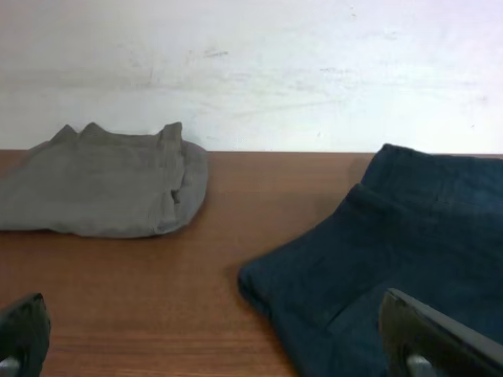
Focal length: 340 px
My fingers vs the navy cloth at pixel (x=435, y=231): how far apart, left to right?
1: right: 25.7cm
2: left: 25.7cm
1
How deep is the navy cloth relative to the fingertips, in the gripper's pointing direction?
1: 14.6cm
2: 47.4cm
3: 26.3cm
3
